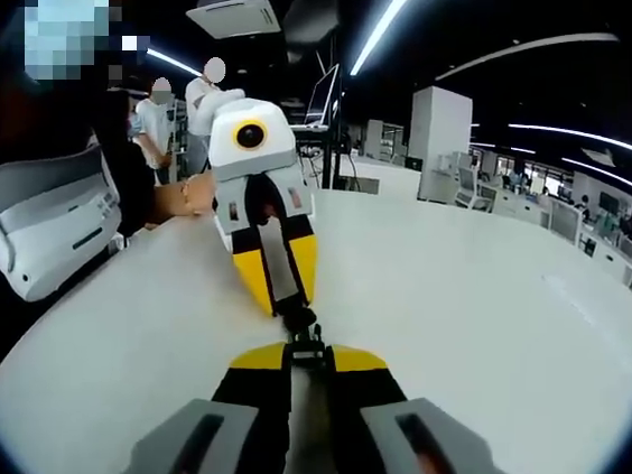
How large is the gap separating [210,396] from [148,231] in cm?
30.6

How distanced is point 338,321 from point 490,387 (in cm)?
12.8

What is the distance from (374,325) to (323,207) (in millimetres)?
337

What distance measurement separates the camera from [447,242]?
1.168ft

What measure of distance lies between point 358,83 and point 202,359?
5938mm

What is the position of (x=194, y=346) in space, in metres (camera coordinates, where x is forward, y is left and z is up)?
(0.130, 0.081, -0.072)

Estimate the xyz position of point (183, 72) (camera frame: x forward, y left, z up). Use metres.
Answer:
(3.234, 2.561, 3.242)

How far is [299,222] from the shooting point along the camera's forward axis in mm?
200

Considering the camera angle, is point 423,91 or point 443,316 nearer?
point 443,316

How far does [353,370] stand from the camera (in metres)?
0.084

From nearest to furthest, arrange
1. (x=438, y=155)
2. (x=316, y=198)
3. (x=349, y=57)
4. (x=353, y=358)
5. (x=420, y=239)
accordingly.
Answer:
(x=353, y=358) → (x=420, y=239) → (x=316, y=198) → (x=349, y=57) → (x=438, y=155)

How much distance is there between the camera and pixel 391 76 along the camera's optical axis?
3.949m

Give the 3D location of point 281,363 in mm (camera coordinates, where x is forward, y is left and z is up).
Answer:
(93, 15, -56)

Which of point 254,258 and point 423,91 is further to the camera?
point 423,91

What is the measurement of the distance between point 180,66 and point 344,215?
15.467ft

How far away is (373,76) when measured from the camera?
4.132m

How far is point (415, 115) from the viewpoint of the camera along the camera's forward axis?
4.369 meters

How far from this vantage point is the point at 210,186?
0.331m

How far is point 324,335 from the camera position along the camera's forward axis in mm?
157

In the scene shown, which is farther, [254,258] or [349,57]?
[349,57]

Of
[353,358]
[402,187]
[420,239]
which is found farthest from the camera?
[402,187]

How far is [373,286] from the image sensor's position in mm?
222

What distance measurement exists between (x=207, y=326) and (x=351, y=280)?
5.48 inches
